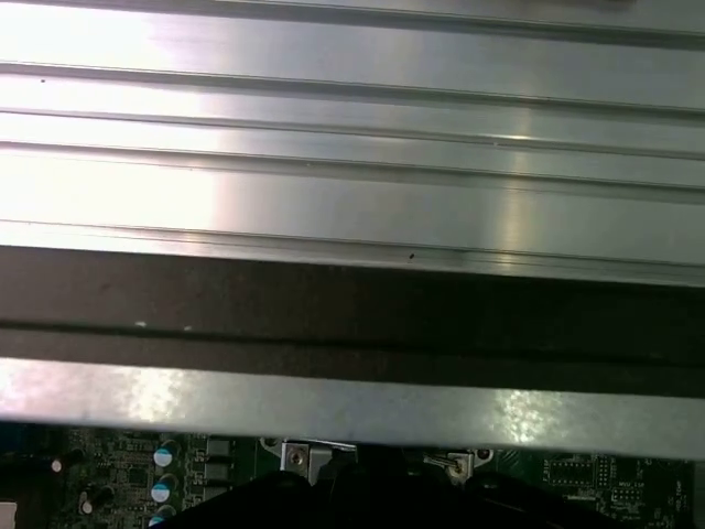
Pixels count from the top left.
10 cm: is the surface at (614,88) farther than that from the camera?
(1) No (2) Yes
2
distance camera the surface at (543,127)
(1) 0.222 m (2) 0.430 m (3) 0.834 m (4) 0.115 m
1
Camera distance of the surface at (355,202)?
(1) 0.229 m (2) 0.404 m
1
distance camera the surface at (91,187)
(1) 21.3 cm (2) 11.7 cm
1
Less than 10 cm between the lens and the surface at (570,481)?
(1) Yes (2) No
2
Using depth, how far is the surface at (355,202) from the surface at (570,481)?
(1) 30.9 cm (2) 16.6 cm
2
